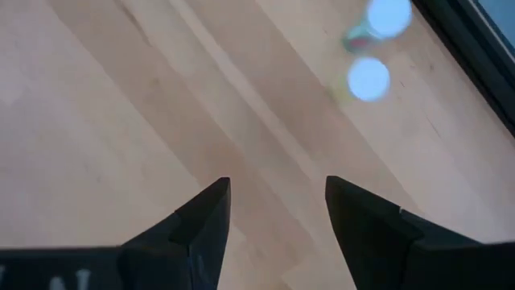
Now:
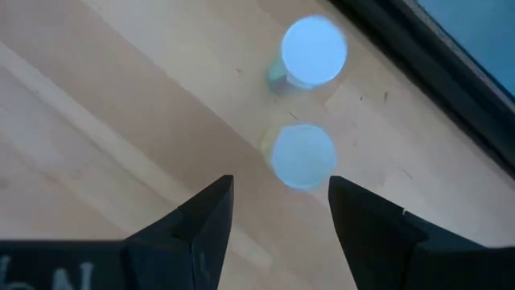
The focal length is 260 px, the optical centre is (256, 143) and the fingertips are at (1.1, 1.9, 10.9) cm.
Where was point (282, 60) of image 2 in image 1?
[365, 20]
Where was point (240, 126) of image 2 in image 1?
[317, 69]
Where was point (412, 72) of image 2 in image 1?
[454, 48]
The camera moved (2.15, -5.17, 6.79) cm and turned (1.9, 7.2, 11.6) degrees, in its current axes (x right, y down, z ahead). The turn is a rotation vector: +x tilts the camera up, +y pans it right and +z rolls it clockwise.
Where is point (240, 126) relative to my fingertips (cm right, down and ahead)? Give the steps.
Same point in image 1: (317, 69)
Lens distortion: small
Without the rotation = (317, 69) rotated by (-1.9, -7.2, -11.6) degrees = (268, 72)
Disparity in y = 72 − 126 = -54 px
Pixels from centre = 72 − 143 = -71 px
Depth = (focal length × move down − pixels from centre × move ahead) / disparity = (260 × (-5.17) − (-71) × 6.79) / (-54) = (-1344.2 − (-482.09)) / (-54) = -862.11 / (-54) = 16.0 cm
Right of the camera = (x − centre x) × depth / focal length = (240 − 256) × 16.0 / 260 = -1.0 cm
Down from the camera = (y − centre y) × depth / focal length = (126 − 143) × 16.0 / 260 = -1.0 cm
From the fingertips = (right, down, depth) − fingertips = (-1.0, -1.0, 16.0) − (1.1, 1.9, 10.9) = (-2.1, -2.9, 5.1) cm
Between the fingers? no
